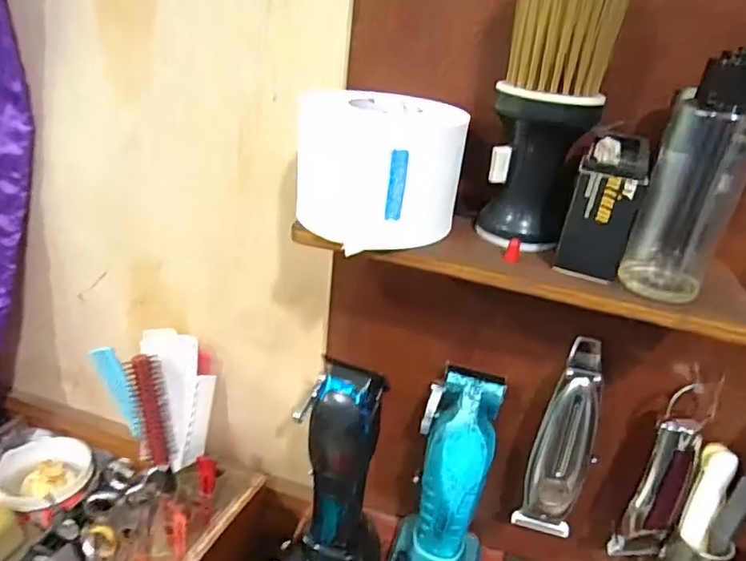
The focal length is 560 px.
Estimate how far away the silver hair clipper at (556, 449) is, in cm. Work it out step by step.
Opposite edges: (601, 341), (538, 532)
Physical span ≈ 14.3 cm
Apparent span = √((601 − 538)² + (532 − 341)²) = 201 px
Depth = focal length × physical span / apparent span = 560 × 14.3 / 201 = 39.8 cm
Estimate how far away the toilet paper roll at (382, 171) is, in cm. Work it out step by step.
Opposite edges: (296, 171), (460, 171)
Physical span ≈ 9.2 cm
Apparent span = 460 − 296 = 164 px
Depth = focal length × physical span / apparent span = 560 × 9.2 / 164 = 31.4 cm
